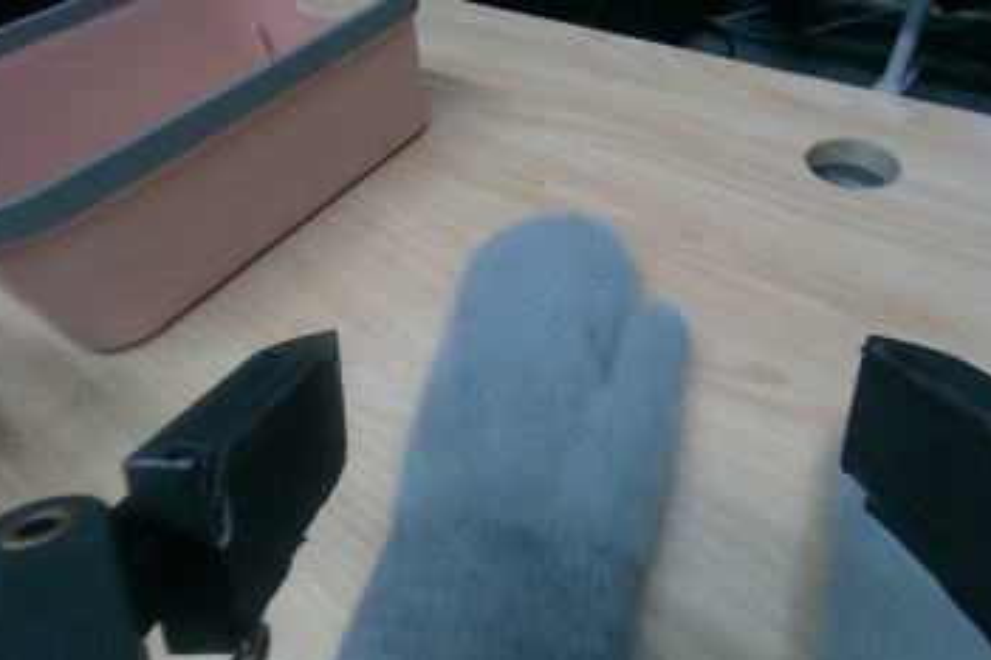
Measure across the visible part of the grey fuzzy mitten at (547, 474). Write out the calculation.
Real size: about 8.8 cm
Opposite edges: (414, 431), (659, 510)
Size in the image = sqrt((659 - 414)^2 + (510 - 431)^2) = 257 px
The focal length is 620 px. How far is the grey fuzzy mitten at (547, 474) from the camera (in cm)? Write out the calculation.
Distance from the camera = focal length * real size / size in the image = 620 * 8.8 / 257 = 21.2 cm
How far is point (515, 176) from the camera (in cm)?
36.1
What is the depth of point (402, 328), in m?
0.29
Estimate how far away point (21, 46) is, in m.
0.35
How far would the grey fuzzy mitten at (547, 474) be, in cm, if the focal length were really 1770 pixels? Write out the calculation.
Distance from the camera = focal length * real size / size in the image = 1770 * 8.8 / 257 = 60.6 cm
